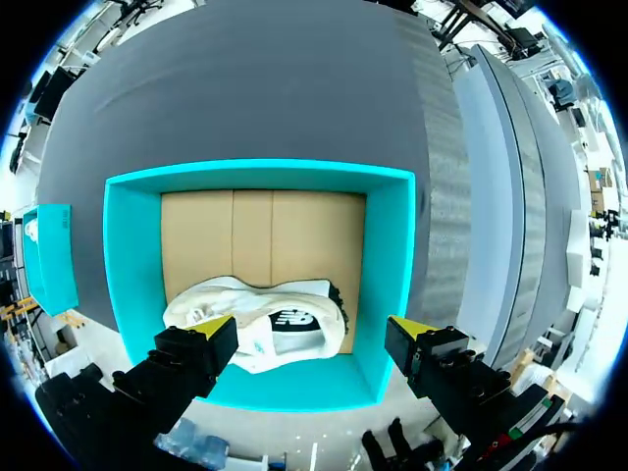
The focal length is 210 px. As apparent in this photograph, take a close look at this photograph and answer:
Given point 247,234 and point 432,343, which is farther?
point 247,234

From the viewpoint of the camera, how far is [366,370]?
25.8 cm

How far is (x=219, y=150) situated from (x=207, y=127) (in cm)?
5.8

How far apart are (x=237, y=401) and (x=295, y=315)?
153 millimetres

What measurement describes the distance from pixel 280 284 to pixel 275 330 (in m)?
0.07

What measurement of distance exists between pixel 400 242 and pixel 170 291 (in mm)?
377

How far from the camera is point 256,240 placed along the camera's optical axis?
312 millimetres

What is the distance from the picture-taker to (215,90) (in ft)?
0.93

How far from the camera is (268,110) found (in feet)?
0.98

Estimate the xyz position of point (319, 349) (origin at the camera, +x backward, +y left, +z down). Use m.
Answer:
(-0.242, -0.009, 0.141)

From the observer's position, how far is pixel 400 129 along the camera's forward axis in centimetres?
31.7

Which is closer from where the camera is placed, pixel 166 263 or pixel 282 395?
pixel 282 395

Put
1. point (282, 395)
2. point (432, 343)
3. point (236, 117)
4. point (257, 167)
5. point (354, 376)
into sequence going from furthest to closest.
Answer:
point (236, 117) → point (354, 376) → point (282, 395) → point (257, 167) → point (432, 343)

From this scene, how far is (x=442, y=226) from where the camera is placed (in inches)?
13.49

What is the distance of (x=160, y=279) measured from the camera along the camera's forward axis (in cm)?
29.3

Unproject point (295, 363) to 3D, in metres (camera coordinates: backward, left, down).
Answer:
(-0.305, 0.028, 0.207)

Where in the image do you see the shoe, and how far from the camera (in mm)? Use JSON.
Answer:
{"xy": [257, 329], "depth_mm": 211}

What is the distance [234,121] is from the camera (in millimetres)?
295
